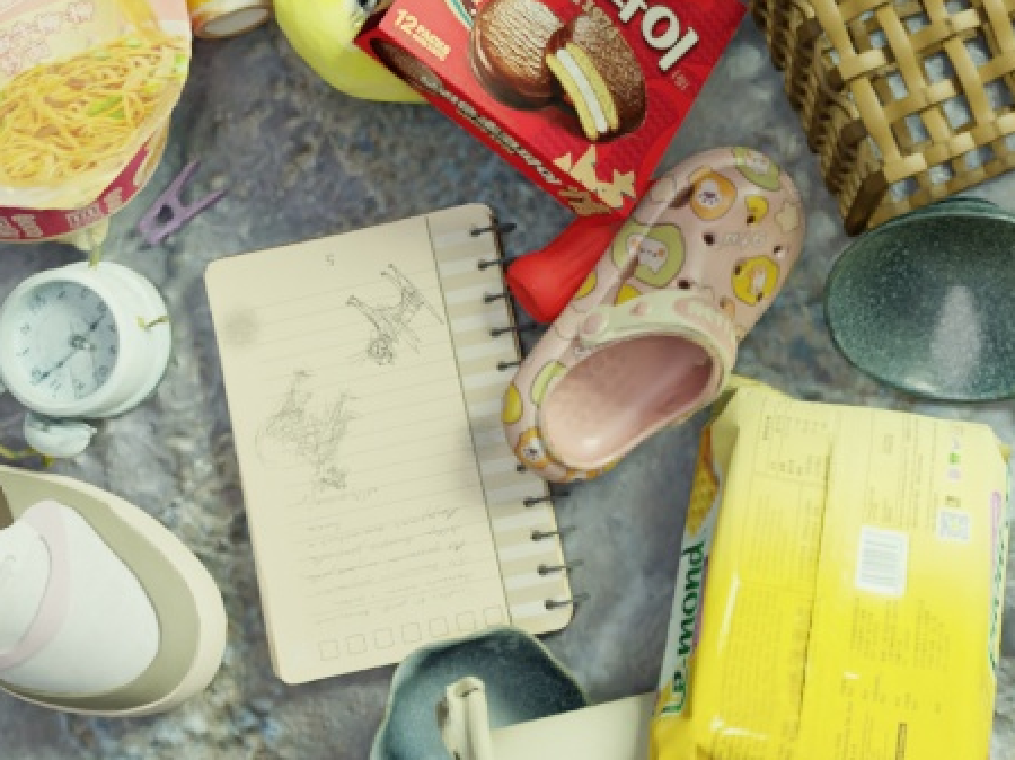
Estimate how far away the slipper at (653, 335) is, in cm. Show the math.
Opposite edges: (774, 163), (545, 479)
Physical span across the line of sight: about 19.3 cm
Apparent span = sqrt((774 - 545)^2 + (479 - 163)^2) = 390 px
Focal length: about 2070 px
Distance = focal length * physical span / apparent span = 2070 * 19.3 / 390 = 102.4 cm
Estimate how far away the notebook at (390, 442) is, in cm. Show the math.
Opposite edges: (312, 239), (397, 664)
Physical span across the line of sight: about 22.4 cm
Apparent span = sqrt((397 - 312)^2 + (664 - 239)^2) = 433 px
Distance = focal length * physical span / apparent span = 2070 * 22.4 / 433 = 107.1 cm
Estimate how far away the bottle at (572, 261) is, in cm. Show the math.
Opposite edges: (621, 211), (535, 322)
Physical span across the line of sight: about 7.2 cm
Apparent span = sqrt((621 - 535)^2 + (322 - 211)^2) = 140 px
Distance = focal length * physical span / apparent span = 2070 * 7.2 / 140 = 106.5 cm
